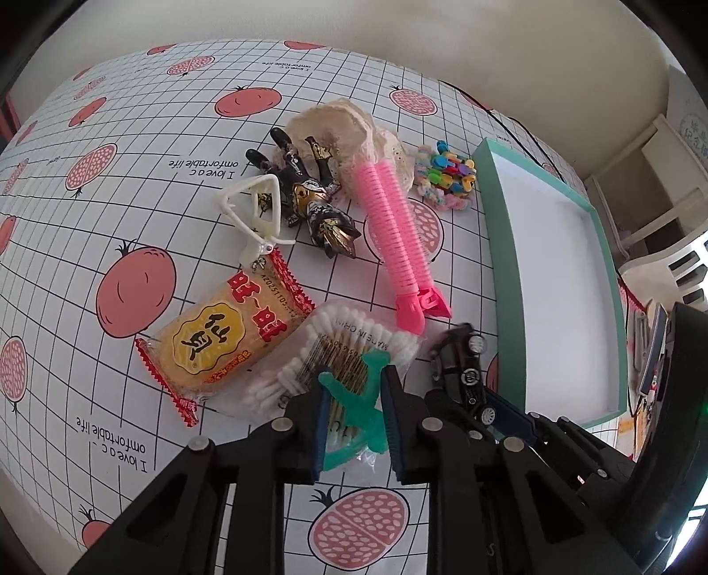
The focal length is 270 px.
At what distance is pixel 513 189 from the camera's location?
0.820 feet

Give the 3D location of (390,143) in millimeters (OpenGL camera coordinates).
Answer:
(31, 130, -192)

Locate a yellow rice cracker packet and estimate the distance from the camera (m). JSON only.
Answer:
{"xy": [221, 336], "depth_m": 0.123}

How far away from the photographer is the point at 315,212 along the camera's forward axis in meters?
0.150

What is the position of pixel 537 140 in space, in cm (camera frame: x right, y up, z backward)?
(33.2, 29.2, -33.5)

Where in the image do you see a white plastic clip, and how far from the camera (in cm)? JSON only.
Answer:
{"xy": [257, 212], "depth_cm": 16.4}

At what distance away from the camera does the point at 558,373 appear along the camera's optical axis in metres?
0.196

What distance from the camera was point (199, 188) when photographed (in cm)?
16.9

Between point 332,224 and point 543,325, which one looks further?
point 543,325

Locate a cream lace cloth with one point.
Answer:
(345, 128)

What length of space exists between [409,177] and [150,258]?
0.204 m

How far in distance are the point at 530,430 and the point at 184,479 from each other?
0.164 metres

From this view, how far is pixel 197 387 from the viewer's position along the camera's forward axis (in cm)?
11.6

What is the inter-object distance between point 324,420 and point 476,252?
18.7 cm

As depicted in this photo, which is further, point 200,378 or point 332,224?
point 332,224

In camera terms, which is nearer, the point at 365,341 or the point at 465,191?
the point at 365,341

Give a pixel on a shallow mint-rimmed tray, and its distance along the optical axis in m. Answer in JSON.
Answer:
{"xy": [491, 208], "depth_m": 0.216}

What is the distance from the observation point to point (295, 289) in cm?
15.2

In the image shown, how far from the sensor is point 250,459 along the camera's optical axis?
6.1 centimetres

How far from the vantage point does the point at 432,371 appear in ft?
0.558

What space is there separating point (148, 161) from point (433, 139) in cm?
28.6

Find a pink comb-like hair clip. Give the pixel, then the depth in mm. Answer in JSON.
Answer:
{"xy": [398, 239], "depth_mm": 148}

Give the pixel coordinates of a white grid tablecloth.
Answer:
(111, 199)
